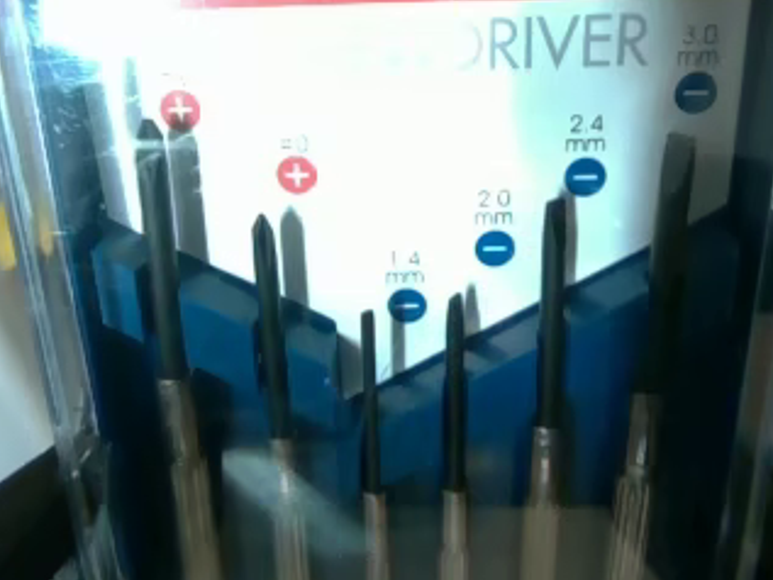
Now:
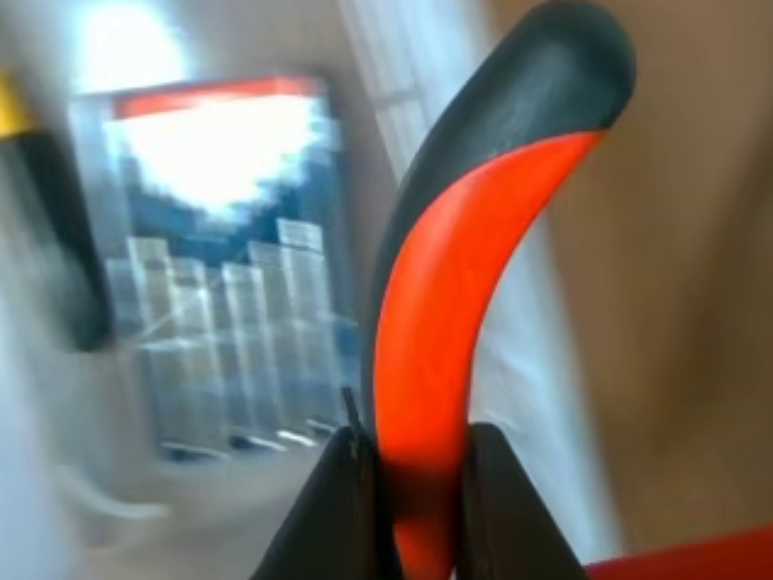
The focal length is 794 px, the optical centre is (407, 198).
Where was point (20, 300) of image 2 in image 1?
[41, 406]
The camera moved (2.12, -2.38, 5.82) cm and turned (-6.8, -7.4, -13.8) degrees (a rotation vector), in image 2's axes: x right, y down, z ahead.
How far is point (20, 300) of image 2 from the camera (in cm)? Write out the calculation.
Match in image 1: (41, 406)
Lens distortion: small
Corrected for the turn = (41, 406) rotated by (6.8, 7.4, 13.8) degrees = (138, 226)
Parallax in x = 138 − 20 = 118 px
Pixels from centre = 138 − 407 = -269 px
Depth = (focal length × move right − pixels from centre × move ahead) / parallax = (794 × 2.12 − (-269) × 5.82) / 118 = (1683.28 − (-1565.58)) / 118 = 3248.86 / 118 = 27.5 cm
